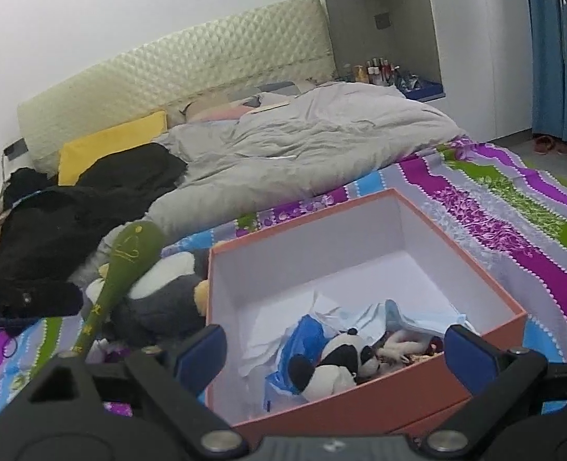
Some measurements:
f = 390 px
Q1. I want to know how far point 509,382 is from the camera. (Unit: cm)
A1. Approximately 6.7 cm

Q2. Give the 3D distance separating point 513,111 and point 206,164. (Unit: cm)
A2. Approximately 190.7 cm

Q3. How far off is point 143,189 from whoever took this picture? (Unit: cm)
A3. Approximately 106.3 cm

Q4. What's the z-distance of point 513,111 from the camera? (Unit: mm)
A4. Approximately 1975 mm

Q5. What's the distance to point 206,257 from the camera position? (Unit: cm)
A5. Approximately 64.0 cm

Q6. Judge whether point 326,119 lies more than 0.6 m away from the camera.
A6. Yes

